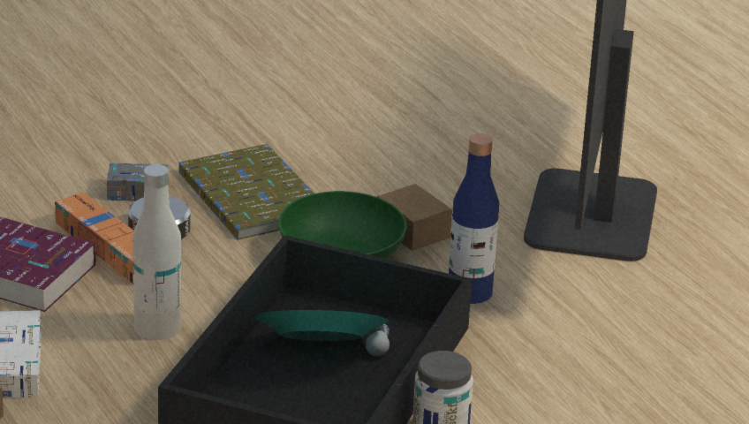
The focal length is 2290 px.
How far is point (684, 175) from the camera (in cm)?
332.6
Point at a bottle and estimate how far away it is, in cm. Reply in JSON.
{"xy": [156, 261], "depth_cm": 284.4}
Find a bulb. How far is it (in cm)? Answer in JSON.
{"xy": [378, 341], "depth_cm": 286.7}
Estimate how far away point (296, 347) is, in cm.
289.5
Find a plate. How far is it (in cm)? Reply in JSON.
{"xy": [321, 324], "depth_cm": 279.4}
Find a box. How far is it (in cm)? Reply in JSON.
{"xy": [98, 230], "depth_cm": 305.9}
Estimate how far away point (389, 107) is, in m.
3.47
